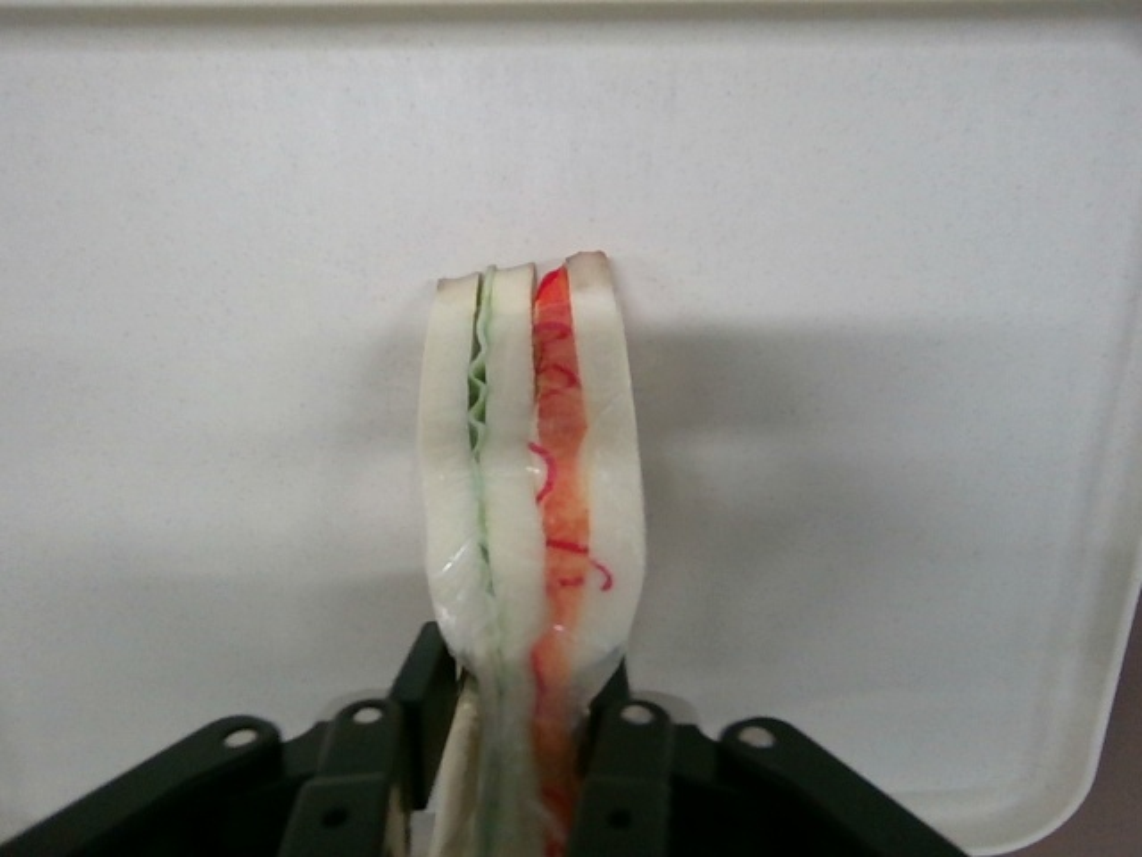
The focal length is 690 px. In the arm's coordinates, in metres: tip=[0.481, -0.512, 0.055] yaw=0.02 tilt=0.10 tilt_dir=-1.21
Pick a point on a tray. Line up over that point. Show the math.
Tray: at (866, 213)
Where the gripper would land: (524, 659)
Offset right in the image ≈ 0.094 m
Offset up in the image ≈ 0.102 m
Image right, in the arm's axes = (cos(yaw), sin(yaw)) = (cos(0.02), sin(0.02)) = (1.000, 0.020)
Image up, in the arm's axes = (-sin(yaw), cos(yaw)) = (-0.020, 1.000)
Move = offset right × image right + offset up × image up = 0.094 × (1.000, 0.020) + 0.102 × (-0.020, 1.000) = (0.092, 0.104) m
Goal = tip + move = (0.481, -0.512) + (0.092, 0.104) = (0.573, -0.408) m
Distance to move = √(0.092² + 0.104²) = 0.139 m
Lined up before moving (within 0.02 m)? 0.139 ≥ 0.02, so no
